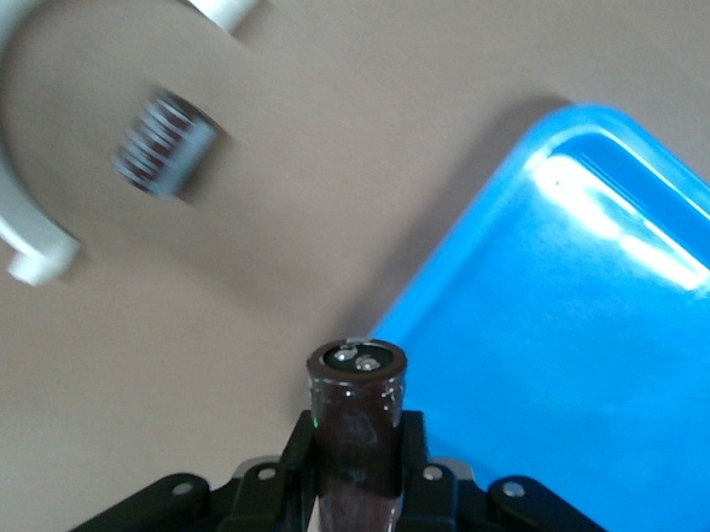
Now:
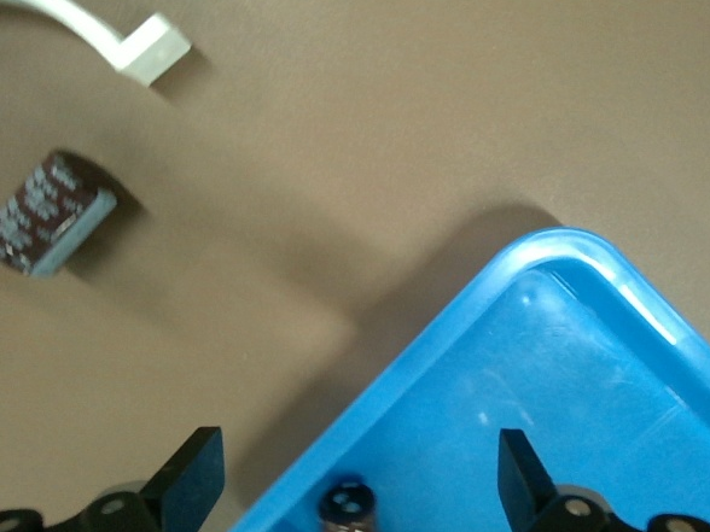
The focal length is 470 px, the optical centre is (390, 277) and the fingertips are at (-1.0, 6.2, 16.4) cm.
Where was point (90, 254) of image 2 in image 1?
[196, 178]
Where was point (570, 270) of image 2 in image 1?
[590, 146]
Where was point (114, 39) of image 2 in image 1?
out of view
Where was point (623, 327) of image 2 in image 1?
[642, 193]
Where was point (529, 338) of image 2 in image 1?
[555, 215]
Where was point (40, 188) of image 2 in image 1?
[159, 124]
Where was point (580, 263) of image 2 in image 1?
[598, 137]
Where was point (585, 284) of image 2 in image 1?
[604, 156]
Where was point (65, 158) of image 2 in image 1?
[173, 98]
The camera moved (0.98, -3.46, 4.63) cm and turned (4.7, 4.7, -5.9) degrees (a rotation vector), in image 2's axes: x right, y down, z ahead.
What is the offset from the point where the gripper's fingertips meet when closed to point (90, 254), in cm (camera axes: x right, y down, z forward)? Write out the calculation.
Same point in image 1: (196, 178)
Lens distortion: small
Without the rotation = (196, 178) rotated by (-4.7, -4.7, 5.9) degrees = (162, 193)
Disparity in x = 162 − 90 = 72 px
Pixels from centre = 162 − 390 = -228 px
Depth = (focal length × move right − pixels from centre × move ahead) / disparity = (470 × 0.98 − (-228) × 4.63) / 72 = (460.6 − (-1055.64)) / 72 = 1516.24 / 72 = 21.1 cm
Right of the camera = (x − centre x) × depth / focal length = (90 − 390) × 21.1 / 470 = -13.5 cm
Down from the camera = (y − centre y) × depth / focal length = (254 − 277) × 21.1 / 470 = -1.0 cm
Offset = (right, down, depth) − fingertips = (-13.5, -1.0, 21.1) − (-1.0, 6.2, 16.4) = (-12.5, -7.2, 4.7) cm
Between the fingers? no
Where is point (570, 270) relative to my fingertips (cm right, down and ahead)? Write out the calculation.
Same point in image 1: (590, 146)
Lens distortion: small
Without the rotation = (590, 146) rotated by (-4.7, -4.7, 5.9) degrees = (553, 208)
Disparity in y = 208 − 270 = -62 px
Pixels from centre = 208 − 277 = -69 px
Depth = (focal length × move down − pixels from centre × move ahead) / disparity = (470 × (-3.46) − (-69) × 4.63) / (-62) = (-1626.2 − (-319.47)) / (-62) = -1306.73 / (-62) = 21.1 cm
Right of the camera = (x − centre x) × depth / focal length = (570 − 390) × 21.1 / 470 = 8.1 cm
Down from the camera = (y − centre y) × depth / focal length = (270 − 277) × 21.1 / 470 = -0.3 cm
Offset = (right, down, depth) − fingertips = (8.1, -0.3, 21.1) − (-1.0, 6.2, 16.4) = (9.1, -6.5, 4.7) cm
Between the fingers? no
